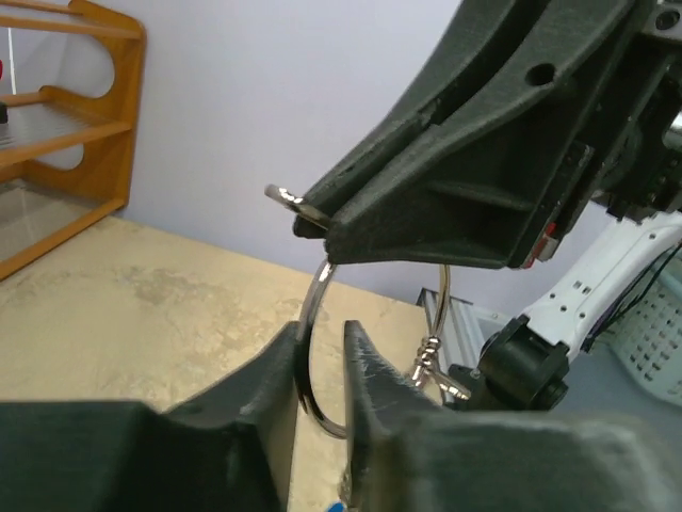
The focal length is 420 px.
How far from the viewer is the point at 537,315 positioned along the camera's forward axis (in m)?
0.442

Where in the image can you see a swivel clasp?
(436, 362)

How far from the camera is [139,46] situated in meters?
0.602

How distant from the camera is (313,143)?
66.2 cm

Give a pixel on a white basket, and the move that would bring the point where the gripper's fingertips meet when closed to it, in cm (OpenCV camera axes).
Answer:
(652,353), offset (51.8, 13.2, 53.4)

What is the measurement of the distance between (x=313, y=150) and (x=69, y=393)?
0.460 m

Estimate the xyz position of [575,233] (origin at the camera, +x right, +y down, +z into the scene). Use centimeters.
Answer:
(39.1, -4.5, 70.1)

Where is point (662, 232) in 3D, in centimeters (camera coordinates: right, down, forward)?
(32.4, -2.8, 42.0)

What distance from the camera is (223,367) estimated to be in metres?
0.476

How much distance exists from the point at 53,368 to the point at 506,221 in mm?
451

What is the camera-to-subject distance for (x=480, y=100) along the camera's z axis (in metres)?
0.122

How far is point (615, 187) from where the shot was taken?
0.236 m

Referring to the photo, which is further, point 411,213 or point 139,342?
point 139,342

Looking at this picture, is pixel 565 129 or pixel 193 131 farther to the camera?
pixel 193 131

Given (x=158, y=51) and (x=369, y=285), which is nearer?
(x=158, y=51)

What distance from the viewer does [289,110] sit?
0.642 metres

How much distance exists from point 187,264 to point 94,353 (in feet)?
0.698

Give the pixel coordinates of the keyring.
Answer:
[307, 321]

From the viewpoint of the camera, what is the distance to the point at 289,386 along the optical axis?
89 millimetres

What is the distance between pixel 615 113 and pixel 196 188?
0.664 m
